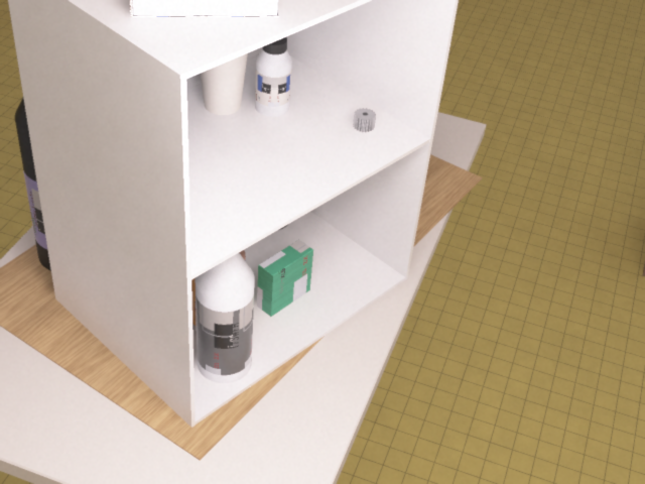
**How much extra distance from the camera does point (x=431, y=177) have compared with the box at pixel (x=284, y=277), in metres? Answer in JSON.**
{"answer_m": 0.29}

**The bottle at pixel (x=273, y=79) is how far from the camera, in metres? Answer in JSON.**
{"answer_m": 1.16}

**What's the camera's distance to the gear at pixel (x=364, y=120), in metres? Answer in JSON.**
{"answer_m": 1.17}

